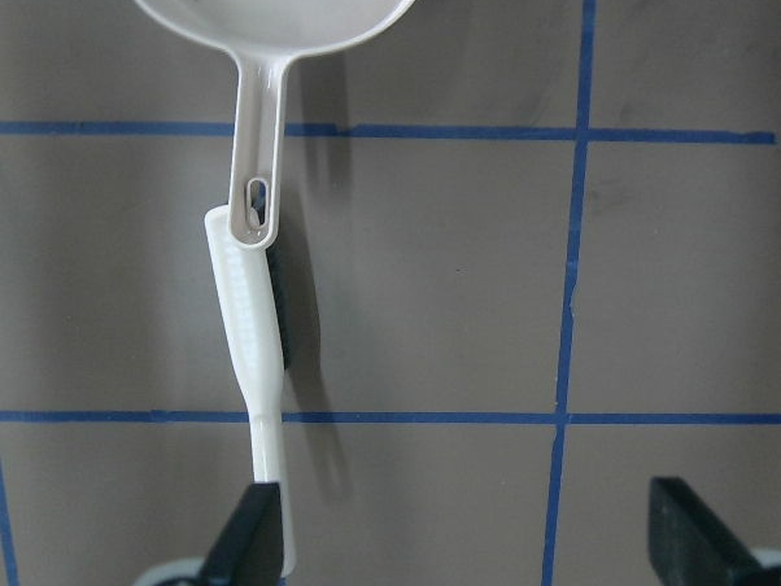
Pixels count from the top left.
To grab the handle seen at [261, 93], do I steer left or right? Use a full sentence. The handle seen at [261, 93] lies to the gripper's left.
If the gripper moves 20 cm in the direction it points, is it still short of the handle seen at [261, 93], or not? Write 1 for yes and 0 for no. 1
